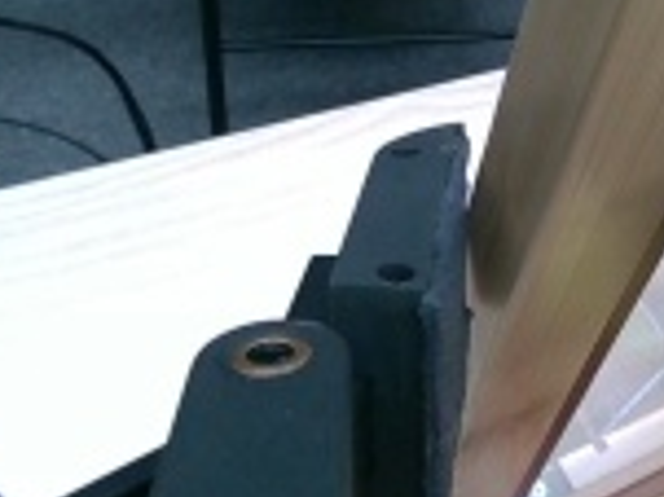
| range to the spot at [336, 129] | 45.5 cm |
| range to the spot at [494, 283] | 10.7 cm |
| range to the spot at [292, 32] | 152.9 cm |
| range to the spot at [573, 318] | 11.5 cm |
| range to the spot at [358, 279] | 7.8 cm |
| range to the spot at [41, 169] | 132.4 cm |
